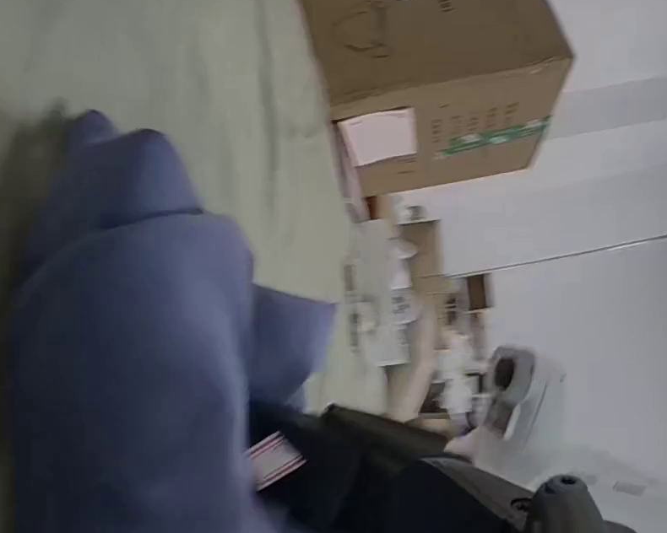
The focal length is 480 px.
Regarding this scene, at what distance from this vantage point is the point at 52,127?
113 mm

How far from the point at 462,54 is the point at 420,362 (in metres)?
0.737

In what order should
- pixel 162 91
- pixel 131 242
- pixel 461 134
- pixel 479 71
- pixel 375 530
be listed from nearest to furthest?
pixel 131 242
pixel 375 530
pixel 162 91
pixel 479 71
pixel 461 134

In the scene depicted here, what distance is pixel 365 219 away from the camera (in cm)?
108.8

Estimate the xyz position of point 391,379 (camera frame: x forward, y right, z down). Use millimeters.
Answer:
(1233, 158, 285)

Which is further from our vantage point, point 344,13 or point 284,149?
point 344,13

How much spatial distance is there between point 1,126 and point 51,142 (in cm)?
2.0

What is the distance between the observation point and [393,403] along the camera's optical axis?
1214 mm

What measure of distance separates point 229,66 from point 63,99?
190 mm

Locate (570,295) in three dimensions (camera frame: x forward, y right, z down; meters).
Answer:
(2.881, 1.511, 0.181)

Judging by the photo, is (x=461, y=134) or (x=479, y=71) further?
(x=461, y=134)

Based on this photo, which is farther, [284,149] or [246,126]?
[284,149]

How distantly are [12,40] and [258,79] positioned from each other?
0.278m

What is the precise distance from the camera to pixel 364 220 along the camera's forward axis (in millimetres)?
1031

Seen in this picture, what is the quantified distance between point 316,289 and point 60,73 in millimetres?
355

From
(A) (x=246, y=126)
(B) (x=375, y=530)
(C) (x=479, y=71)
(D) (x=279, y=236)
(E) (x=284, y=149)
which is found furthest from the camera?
(C) (x=479, y=71)

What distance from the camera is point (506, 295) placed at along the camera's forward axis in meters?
2.946

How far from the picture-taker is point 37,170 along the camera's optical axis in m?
0.105

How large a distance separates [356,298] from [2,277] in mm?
711

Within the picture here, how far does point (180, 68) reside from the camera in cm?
20.9

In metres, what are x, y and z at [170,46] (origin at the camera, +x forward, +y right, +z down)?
(0.202, -0.071, -0.105)

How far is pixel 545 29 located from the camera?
815mm

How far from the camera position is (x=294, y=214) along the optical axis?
1.319ft
